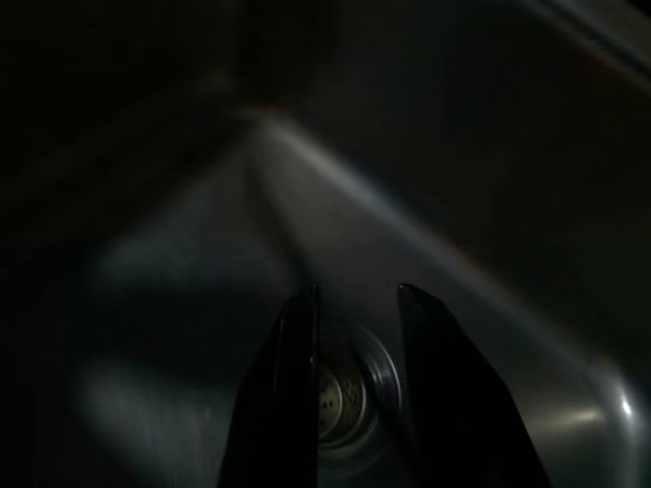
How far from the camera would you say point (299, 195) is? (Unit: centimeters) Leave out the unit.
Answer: 33.6
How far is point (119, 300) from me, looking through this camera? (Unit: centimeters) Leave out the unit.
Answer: 27.1
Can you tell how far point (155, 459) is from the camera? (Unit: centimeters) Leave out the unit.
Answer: 24.2
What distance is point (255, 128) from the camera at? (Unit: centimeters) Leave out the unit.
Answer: 34.2
